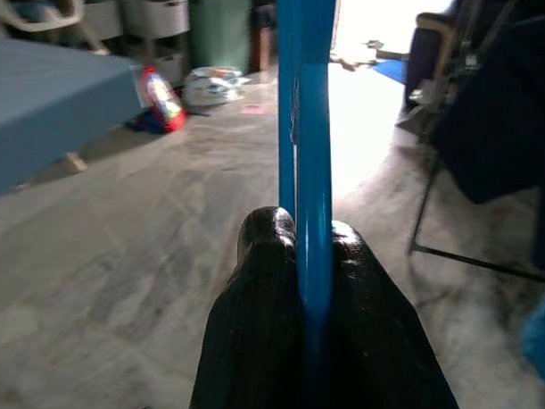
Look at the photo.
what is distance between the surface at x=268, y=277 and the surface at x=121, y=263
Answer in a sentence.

The 3D distance between the surface at x=268, y=277 and the surface at x=121, y=263 comes to 44.5 inches.

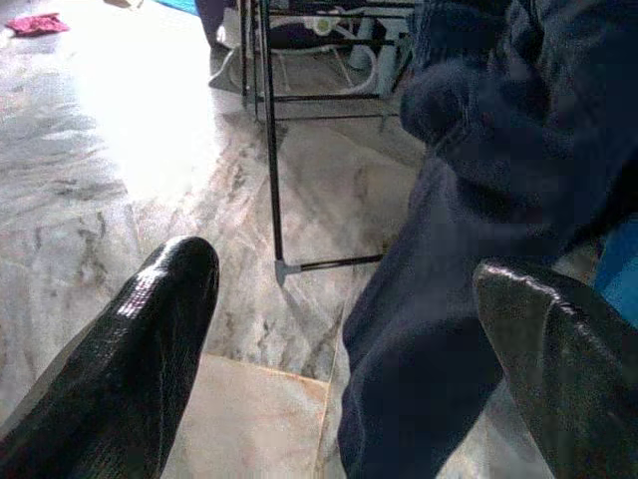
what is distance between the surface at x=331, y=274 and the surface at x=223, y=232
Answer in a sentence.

The 3D distance between the surface at x=331, y=274 and the surface at x=223, y=232 comes to 11.3 inches.

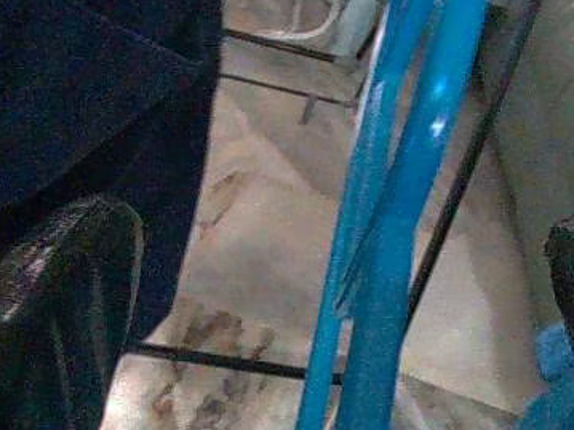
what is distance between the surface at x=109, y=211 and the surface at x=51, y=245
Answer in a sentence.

The 3D distance between the surface at x=109, y=211 and the surface at x=51, y=245 comes to 0.6 inches.

